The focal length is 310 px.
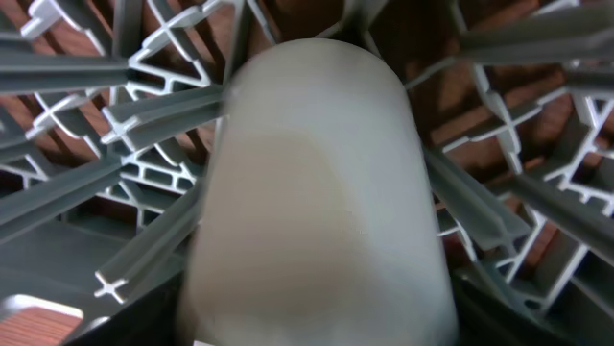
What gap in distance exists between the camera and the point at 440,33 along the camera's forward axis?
0.492ft

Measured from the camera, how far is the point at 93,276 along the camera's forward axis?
0.16 m

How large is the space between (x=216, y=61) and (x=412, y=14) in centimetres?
10.1

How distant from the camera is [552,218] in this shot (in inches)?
5.26

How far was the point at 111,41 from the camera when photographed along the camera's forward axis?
161 mm

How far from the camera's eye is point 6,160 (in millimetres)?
167

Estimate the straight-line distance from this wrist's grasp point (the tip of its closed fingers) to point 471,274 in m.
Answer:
0.13

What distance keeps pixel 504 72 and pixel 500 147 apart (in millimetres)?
38

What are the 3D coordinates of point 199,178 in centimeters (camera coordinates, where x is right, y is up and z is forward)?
(-6.1, -0.2, 17.3)

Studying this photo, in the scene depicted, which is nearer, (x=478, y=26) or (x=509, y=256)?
(x=478, y=26)

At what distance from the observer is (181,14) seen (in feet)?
0.47

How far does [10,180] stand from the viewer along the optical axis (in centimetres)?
19.0

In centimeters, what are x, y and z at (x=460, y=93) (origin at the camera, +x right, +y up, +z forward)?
(7.7, 4.1, 15.8)

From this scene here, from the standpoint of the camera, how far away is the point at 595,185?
16.3 centimetres

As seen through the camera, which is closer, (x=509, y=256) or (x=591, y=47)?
(x=591, y=47)

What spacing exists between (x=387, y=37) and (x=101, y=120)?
0.547 feet

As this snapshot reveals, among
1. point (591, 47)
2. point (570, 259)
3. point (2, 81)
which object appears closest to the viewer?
point (591, 47)

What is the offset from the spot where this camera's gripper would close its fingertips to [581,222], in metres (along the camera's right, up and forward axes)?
(0.105, 0.015, 0.022)

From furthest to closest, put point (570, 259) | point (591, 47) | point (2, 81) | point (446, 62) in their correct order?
point (570, 259) → point (446, 62) → point (2, 81) → point (591, 47)

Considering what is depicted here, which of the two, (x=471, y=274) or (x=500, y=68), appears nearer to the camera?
(x=500, y=68)

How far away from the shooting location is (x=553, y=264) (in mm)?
179

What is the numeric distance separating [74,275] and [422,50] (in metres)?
0.21

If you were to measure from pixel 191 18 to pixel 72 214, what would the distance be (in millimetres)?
141

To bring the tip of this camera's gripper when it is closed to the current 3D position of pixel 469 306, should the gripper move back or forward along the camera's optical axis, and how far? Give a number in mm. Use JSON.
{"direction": "back", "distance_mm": 23}

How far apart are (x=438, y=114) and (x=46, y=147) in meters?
0.23

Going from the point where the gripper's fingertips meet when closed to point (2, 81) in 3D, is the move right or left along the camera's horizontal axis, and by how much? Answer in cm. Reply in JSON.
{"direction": "left", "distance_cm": 9.6}

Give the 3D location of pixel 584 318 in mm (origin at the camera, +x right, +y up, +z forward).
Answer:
(148, -78, 167)
